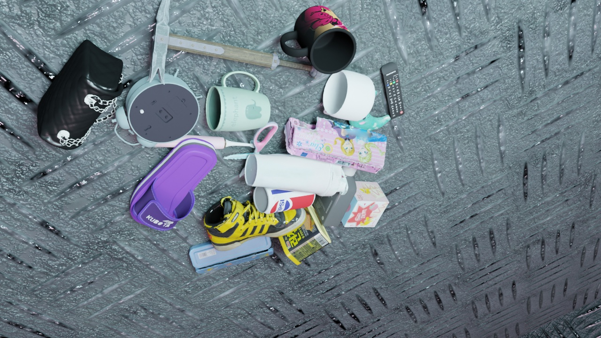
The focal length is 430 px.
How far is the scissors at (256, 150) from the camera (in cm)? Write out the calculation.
Edge pixels: (229, 159), (274, 122)
Real size across the line of sight ≈ 12.5 cm
Apparent size = sqrt((274 - 229)^2 + (159 - 122)^2) = 58 px
Distance = focal length * real size / apparent size = 430 * 12.5 / 58 = 92.7 cm
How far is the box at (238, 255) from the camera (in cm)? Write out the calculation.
Edge pixels: (191, 261), (271, 240)
Real size across the line of sight ≈ 21.4 cm
Apparent size = sqrt((271 - 191)^2 + (261 - 240)^2) = 83 px
Distance = focal length * real size / apparent size = 430 * 21.4 / 83 = 110.9 cm
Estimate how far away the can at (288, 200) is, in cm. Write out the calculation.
Edge pixels: (252, 195), (313, 203)
Real size across the line of sight ≈ 13.8 cm
Apparent size = sqrt((313 - 252)^2 + (203 - 195)^2) = 62 px
Distance = focal length * real size / apparent size = 430 * 13.8 / 62 = 95.7 cm
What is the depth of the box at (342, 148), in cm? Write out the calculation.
Edge pixels: (284, 131), (385, 153)
Real size across the line of sight ≈ 21.9 cm
Apparent size = sqrt((385 - 284)^2 + (153 - 131)^2) = 103 px
Distance = focal length * real size / apparent size = 430 * 21.9 / 103 = 91.4 cm
